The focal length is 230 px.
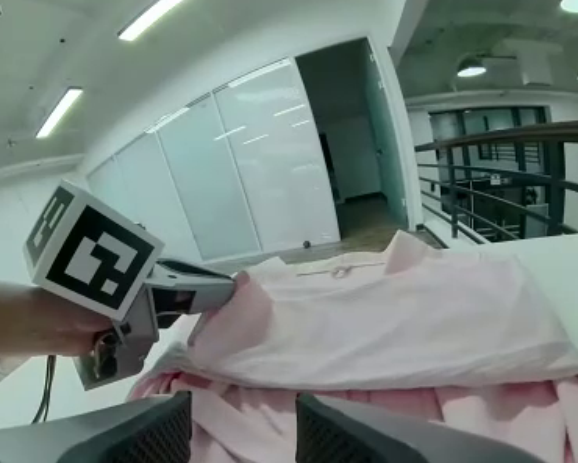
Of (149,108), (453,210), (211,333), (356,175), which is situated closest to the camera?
(211,333)

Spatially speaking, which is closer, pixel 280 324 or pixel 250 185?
pixel 280 324

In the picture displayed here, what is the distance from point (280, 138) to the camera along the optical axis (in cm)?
299.9

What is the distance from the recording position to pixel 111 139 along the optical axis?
3469mm

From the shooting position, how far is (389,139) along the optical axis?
2980mm

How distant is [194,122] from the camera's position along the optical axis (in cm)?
314.1

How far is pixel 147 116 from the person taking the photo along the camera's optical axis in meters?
3.23

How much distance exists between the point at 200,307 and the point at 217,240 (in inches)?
136.34

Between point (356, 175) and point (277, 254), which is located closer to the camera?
point (277, 254)

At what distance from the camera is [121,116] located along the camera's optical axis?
3307mm

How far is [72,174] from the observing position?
370.3 centimetres

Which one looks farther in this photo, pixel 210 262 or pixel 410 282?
pixel 210 262

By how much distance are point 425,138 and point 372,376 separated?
6.30 m

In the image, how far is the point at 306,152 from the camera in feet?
9.78

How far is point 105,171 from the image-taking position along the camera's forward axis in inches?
145.61

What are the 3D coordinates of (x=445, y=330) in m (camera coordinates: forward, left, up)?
(0.187, -0.144, -0.080)

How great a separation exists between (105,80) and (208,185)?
2576 millimetres

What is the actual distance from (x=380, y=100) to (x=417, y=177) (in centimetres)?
104.9

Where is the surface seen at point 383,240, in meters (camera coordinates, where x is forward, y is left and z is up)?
(2.793, -1.108, -0.076)

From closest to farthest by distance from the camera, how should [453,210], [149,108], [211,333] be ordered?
1. [211,333]
2. [453,210]
3. [149,108]

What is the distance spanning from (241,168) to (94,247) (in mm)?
3221

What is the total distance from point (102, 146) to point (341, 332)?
16.597ft

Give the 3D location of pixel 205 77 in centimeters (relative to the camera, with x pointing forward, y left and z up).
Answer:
(292.9, 102.3, 212.7)
